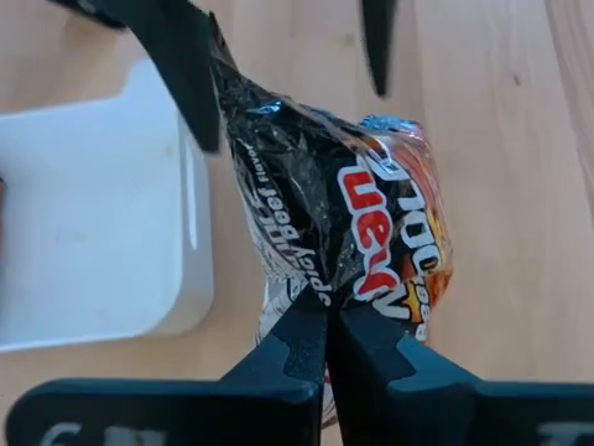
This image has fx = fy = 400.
Which object lies further away from the lens, the point at [380, 419] or the white rectangular plastic tray at pixel [72, 223]? Use a full sentence.
Answer: Given the point at [380, 419] and the white rectangular plastic tray at pixel [72, 223], the farther one from the lens is the white rectangular plastic tray at pixel [72, 223].
Distance of the point at [61, 348] from camera < 0.5 m? (Y/N)
Answer: Y
So which is further, the point at [30, 195] or the point at [552, 354]? Use a full sentence.
Answer: Of the point at [30, 195] and the point at [552, 354], the more distant from the viewpoint is the point at [30, 195].
How much distance separates the camera from the point at [1, 232]? [meters] Tell me briefly.
Answer: The scene depth at the point at [1, 232] is 0.263 m.
Where along the depth axis is the point at [123, 330], counting from the camera? [meters] Use a full sentence.
Answer: The photo places the point at [123, 330] at a depth of 0.237 m.
